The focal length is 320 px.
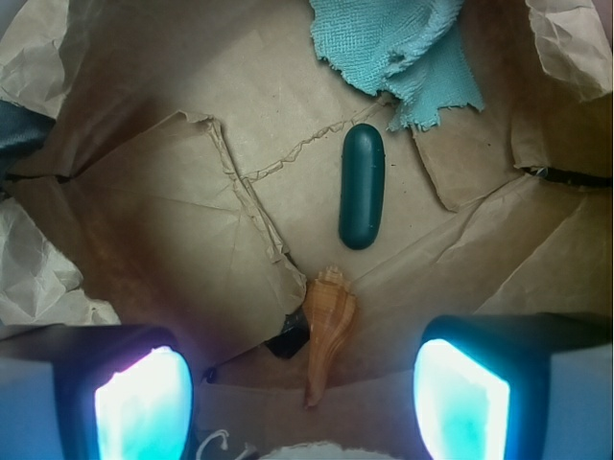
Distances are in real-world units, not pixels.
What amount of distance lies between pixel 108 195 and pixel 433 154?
0.20 meters

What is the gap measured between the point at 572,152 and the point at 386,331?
0.454ft

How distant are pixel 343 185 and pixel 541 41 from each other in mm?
111

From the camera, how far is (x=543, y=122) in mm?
167

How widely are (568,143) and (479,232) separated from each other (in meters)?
0.07

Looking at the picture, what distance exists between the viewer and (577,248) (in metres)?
0.13

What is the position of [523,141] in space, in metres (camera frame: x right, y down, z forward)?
(0.138, -0.055, 0.179)

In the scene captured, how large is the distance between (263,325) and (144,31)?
0.585 feet

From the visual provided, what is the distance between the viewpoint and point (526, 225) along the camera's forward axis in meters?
0.17

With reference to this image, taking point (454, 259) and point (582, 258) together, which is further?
point (454, 259)

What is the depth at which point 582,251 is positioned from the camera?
127mm

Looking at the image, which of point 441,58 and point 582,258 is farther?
point 441,58

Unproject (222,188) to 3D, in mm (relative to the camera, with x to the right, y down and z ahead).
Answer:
(-42, -28, 192)

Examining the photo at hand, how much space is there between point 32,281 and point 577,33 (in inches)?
7.94

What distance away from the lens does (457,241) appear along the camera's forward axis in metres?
0.20

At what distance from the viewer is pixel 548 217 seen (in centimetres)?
15.4

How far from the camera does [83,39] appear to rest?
0.395ft

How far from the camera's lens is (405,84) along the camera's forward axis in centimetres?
14.7

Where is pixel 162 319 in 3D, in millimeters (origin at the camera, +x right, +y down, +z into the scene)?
(-84, 56, 203)

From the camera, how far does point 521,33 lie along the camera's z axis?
6.07 inches
